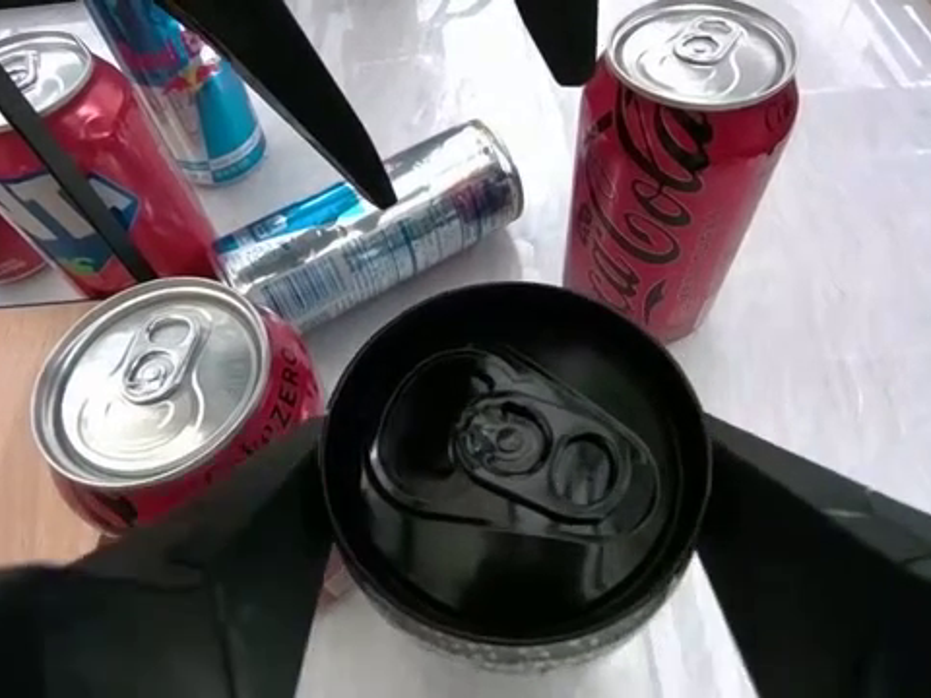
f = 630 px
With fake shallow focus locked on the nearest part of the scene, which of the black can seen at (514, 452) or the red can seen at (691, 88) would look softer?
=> the red can
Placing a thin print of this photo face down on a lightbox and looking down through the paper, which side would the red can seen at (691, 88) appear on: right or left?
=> left
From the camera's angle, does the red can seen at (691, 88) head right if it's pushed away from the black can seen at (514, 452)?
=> yes
